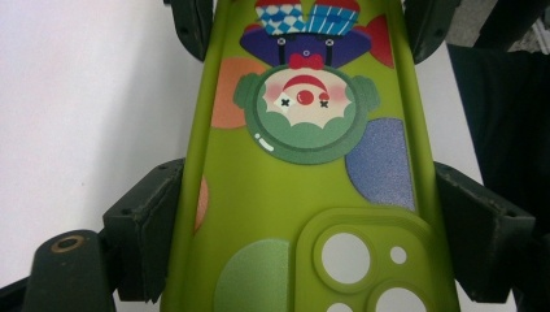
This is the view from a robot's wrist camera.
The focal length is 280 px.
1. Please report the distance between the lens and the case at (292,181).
7.7 centimeters
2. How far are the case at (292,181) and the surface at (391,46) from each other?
6.0 centimeters
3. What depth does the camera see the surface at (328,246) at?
6.8 centimeters
